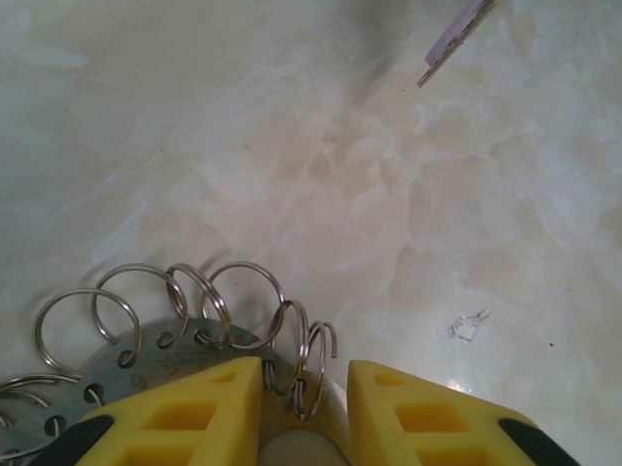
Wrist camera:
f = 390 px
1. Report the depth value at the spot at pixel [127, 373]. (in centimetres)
9 centimetres
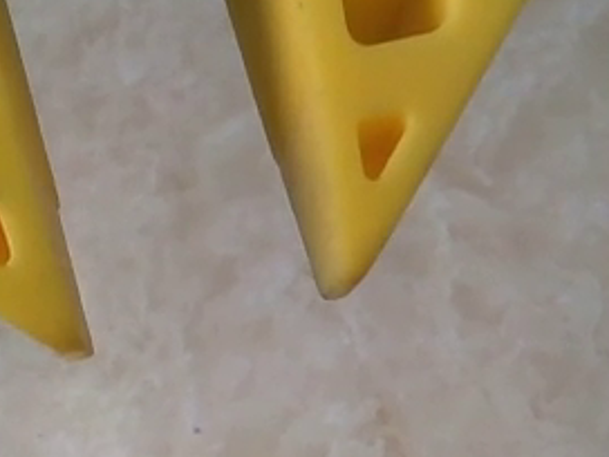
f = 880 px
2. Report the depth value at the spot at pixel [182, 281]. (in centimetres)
52 centimetres
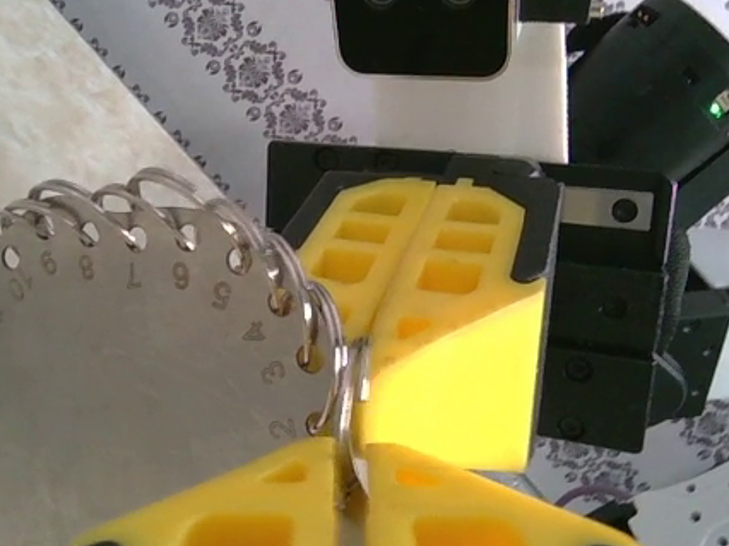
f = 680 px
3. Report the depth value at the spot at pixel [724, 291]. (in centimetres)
27 centimetres
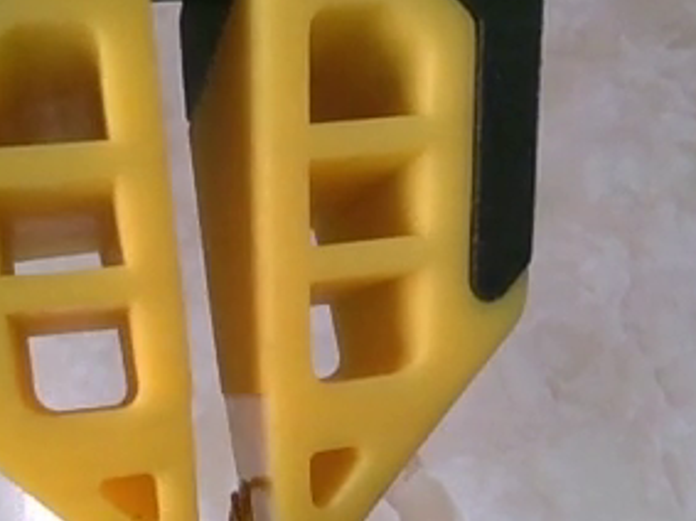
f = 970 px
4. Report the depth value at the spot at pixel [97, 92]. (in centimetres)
9 centimetres
